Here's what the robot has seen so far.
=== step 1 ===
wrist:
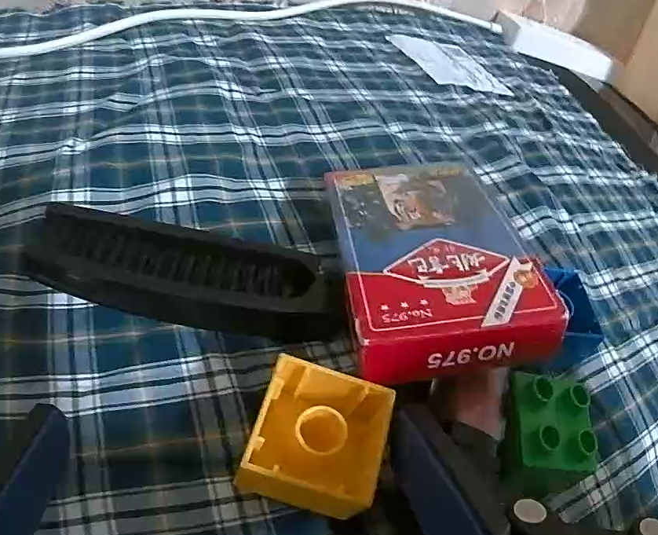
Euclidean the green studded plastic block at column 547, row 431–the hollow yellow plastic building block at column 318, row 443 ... 7.1cm
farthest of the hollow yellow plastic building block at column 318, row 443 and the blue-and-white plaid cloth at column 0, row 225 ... the blue-and-white plaid cloth
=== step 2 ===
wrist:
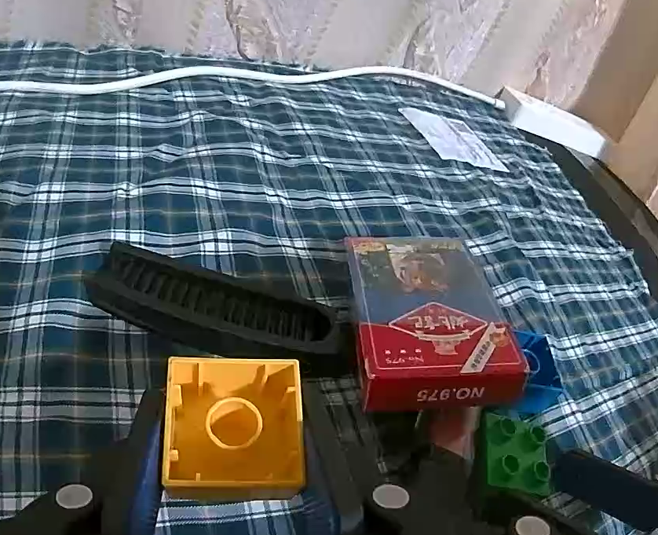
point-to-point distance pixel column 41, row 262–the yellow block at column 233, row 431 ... 12.6cm
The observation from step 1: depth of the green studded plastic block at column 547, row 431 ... 12.7cm
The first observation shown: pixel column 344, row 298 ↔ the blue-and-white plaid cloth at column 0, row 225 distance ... 12.6cm
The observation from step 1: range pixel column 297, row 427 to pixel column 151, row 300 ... 6.0cm
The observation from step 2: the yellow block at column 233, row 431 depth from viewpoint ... 10.4cm
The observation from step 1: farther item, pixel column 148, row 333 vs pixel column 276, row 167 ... pixel column 276, row 167
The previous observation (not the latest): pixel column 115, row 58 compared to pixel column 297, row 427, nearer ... pixel column 297, row 427
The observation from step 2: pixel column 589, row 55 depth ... 48.3cm
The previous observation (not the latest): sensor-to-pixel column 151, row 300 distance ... 13.6cm
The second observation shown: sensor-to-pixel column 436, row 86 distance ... 46.7cm
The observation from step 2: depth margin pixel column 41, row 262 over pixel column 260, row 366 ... 6.0cm
